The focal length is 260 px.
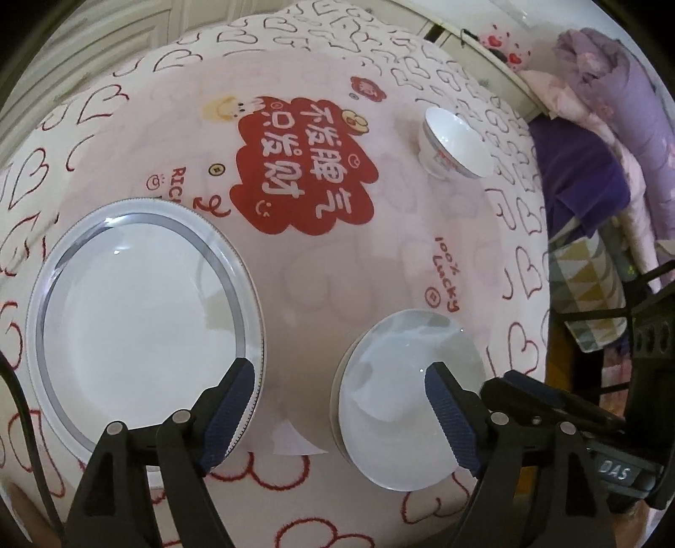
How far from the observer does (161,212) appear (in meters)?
0.19

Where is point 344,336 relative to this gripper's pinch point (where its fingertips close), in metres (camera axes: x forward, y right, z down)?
(0.084, 0.003, 0.001)

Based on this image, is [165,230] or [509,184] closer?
[165,230]

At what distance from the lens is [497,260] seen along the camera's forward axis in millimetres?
318

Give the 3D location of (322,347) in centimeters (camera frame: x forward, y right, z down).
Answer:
(20.5, -1.4, 4.3)

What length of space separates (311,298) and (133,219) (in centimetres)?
17.5

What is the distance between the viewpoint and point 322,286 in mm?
220

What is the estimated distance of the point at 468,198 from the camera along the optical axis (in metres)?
0.33

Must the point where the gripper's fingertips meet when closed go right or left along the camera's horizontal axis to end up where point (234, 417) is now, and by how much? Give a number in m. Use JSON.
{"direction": "left", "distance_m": 0.038}

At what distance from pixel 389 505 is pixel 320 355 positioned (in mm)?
160

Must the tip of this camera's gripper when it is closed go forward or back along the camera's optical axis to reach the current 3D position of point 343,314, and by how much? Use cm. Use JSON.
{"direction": "forward", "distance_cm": 8.9}

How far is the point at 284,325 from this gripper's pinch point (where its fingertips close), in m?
0.08

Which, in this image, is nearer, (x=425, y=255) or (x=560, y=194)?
(x=425, y=255)

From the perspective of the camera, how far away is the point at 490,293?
0.29 metres

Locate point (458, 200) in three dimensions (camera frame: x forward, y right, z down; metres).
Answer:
(0.324, 0.160, -0.124)

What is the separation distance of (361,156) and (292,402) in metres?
0.26

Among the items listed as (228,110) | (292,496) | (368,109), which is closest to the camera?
(292,496)

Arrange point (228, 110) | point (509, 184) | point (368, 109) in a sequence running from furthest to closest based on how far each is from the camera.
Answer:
point (509, 184) > point (368, 109) > point (228, 110)

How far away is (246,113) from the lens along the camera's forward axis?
24.5 centimetres

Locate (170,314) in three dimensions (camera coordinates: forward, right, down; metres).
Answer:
(0.169, -0.126, 0.017)

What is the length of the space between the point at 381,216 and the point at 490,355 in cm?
20.1

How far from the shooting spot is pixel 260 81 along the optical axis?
270 mm

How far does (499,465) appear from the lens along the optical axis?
48mm

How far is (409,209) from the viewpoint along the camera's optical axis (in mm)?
281

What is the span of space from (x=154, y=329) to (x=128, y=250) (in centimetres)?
7.3

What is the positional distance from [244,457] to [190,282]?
0.14m
